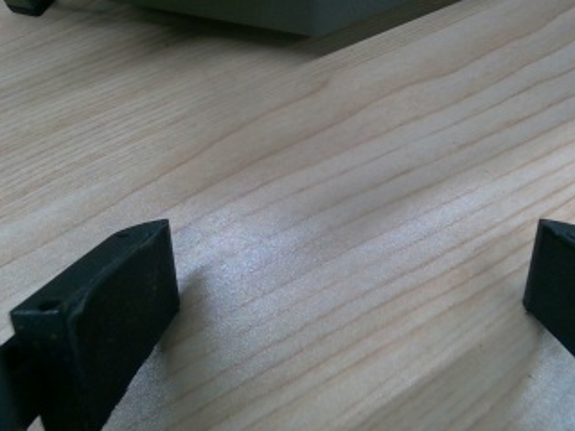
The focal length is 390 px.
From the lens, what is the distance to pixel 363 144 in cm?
10.5

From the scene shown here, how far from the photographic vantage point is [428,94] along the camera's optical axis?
11.2 cm

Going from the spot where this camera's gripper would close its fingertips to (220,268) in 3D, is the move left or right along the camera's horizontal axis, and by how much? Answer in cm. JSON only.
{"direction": "left", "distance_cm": 3.3}

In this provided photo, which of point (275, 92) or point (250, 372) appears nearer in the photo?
point (250, 372)

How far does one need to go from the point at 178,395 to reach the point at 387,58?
0.353 ft

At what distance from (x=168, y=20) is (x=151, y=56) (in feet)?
0.06

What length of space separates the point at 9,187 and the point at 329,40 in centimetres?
10.0

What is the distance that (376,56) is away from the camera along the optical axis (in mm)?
119

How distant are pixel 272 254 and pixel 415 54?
78 millimetres

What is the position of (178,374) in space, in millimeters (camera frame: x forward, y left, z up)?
(81, 22, -32)

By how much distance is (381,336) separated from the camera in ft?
0.27

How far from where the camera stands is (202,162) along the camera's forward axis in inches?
4.14

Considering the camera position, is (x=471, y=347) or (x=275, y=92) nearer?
(x=471, y=347)

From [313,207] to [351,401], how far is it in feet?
0.15

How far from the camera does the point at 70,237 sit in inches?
3.83

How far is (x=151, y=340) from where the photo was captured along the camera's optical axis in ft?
0.24

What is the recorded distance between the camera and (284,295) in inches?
3.46

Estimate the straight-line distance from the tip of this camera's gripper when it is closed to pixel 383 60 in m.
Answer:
0.06

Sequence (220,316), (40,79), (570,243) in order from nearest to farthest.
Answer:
1. (570,243)
2. (220,316)
3. (40,79)

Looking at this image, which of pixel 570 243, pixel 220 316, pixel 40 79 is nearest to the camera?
pixel 570 243

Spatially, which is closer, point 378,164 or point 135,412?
point 135,412

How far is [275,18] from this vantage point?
111mm

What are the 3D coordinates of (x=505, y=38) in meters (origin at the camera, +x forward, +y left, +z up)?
(0.121, -0.070, 0.057)

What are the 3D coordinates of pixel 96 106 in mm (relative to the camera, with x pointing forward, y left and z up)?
(115, 55, 31)

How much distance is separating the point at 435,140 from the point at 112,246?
0.08 meters

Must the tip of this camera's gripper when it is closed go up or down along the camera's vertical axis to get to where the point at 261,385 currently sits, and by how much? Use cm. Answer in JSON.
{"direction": "down", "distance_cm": 2.7}

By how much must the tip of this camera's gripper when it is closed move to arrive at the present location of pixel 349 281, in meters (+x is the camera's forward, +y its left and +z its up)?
(-0.024, 0.003, -0.007)
